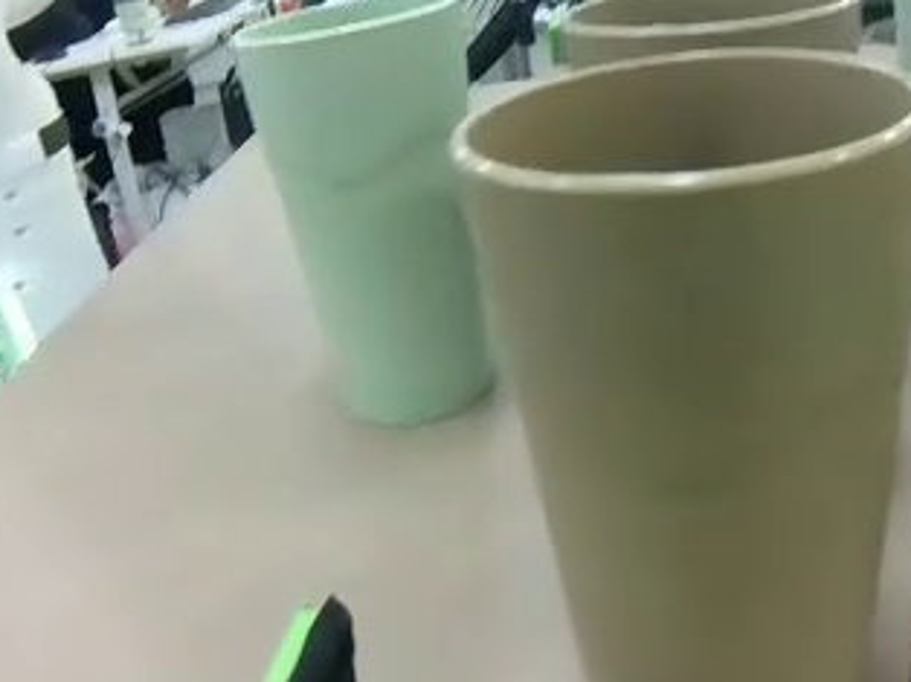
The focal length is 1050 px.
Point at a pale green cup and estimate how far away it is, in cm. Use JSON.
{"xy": [358, 91], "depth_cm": 34.5}
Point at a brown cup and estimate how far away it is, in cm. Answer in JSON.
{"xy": [808, 18], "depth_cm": 26.3}
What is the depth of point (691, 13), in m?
0.327
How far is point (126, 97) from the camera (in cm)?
234.7
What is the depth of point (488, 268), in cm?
17.6
